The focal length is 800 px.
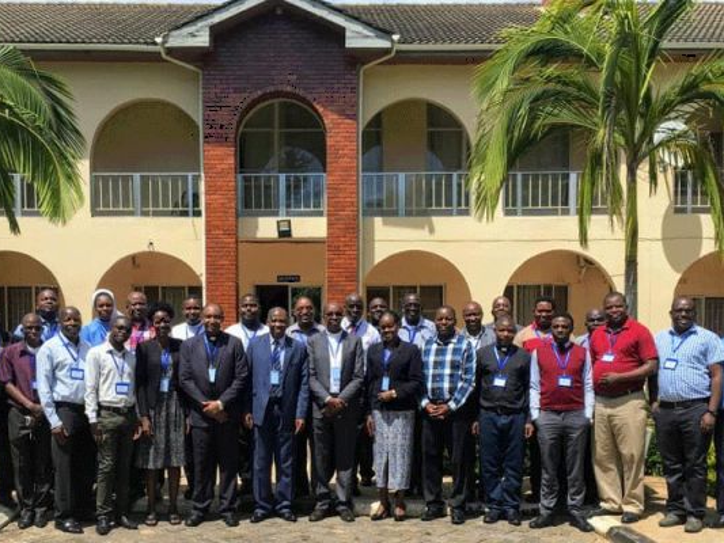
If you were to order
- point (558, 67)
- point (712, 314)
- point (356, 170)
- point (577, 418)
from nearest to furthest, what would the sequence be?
1. point (577, 418)
2. point (558, 67)
3. point (356, 170)
4. point (712, 314)

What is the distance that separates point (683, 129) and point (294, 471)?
20.8 ft

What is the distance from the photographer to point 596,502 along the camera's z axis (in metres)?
7.82

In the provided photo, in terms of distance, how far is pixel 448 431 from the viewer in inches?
301

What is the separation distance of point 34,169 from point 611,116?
21.1 ft

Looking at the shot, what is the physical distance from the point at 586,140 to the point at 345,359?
5600mm

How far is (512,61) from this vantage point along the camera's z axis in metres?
9.18

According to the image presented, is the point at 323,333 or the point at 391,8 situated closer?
the point at 323,333

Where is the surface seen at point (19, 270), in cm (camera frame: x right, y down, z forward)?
(-747, -1, 1738)

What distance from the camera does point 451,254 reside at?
15143 millimetres

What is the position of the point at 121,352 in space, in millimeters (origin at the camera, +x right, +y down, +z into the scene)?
(-2138, 719, 7091)

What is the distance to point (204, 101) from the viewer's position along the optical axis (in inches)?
570

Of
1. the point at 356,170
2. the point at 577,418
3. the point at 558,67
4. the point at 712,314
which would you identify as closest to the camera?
the point at 577,418

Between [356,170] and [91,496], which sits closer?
[91,496]

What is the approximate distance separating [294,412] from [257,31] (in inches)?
353

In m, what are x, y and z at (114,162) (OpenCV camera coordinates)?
(-5.09, -2.25, 16.43)

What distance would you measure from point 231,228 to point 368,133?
12.2 ft

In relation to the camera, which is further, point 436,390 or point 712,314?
point 712,314

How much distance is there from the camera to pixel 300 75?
14.4 meters

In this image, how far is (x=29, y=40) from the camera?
14236 millimetres

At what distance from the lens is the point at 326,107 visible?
47.6 feet

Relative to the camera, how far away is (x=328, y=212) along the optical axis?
1464cm

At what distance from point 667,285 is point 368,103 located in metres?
6.63
